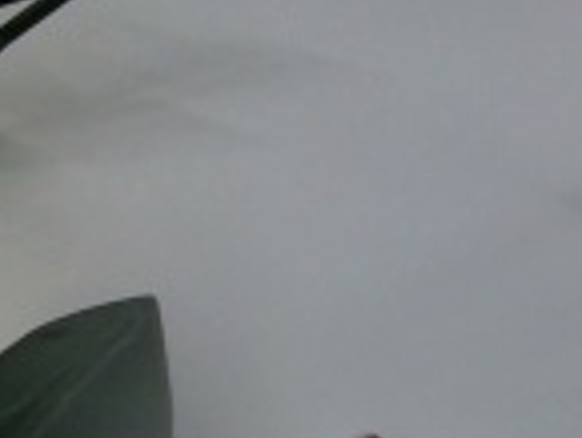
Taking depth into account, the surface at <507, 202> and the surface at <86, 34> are 33.3 centimetres apart.
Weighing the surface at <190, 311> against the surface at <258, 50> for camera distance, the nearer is the surface at <190, 311>.
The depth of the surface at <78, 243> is 35.4 centimetres.
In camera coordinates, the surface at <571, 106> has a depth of 37.9 centimetres.
